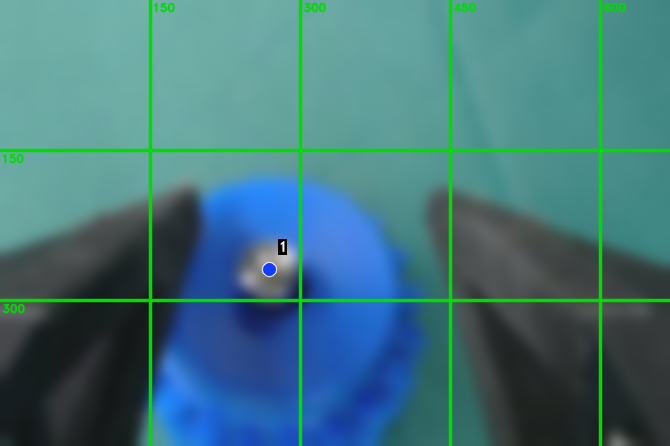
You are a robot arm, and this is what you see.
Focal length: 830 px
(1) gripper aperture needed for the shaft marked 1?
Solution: Approximately 1.3 centimeters.
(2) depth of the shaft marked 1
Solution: Its depth is about 16.4 centimeters.
